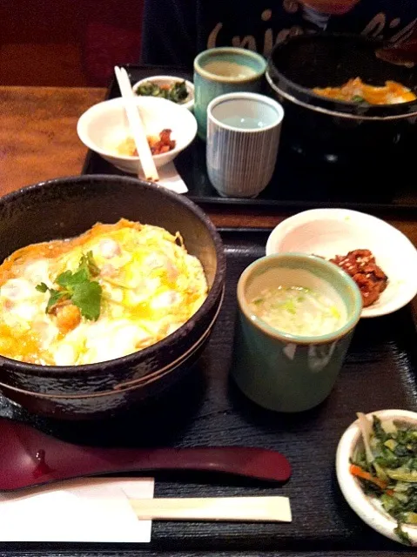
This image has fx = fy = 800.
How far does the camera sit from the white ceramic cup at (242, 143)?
68.0 centimeters

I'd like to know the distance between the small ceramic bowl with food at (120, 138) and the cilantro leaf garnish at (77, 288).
29.6 centimeters

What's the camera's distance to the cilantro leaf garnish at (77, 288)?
52.4 centimeters

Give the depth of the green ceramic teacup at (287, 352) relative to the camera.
50.0 centimeters

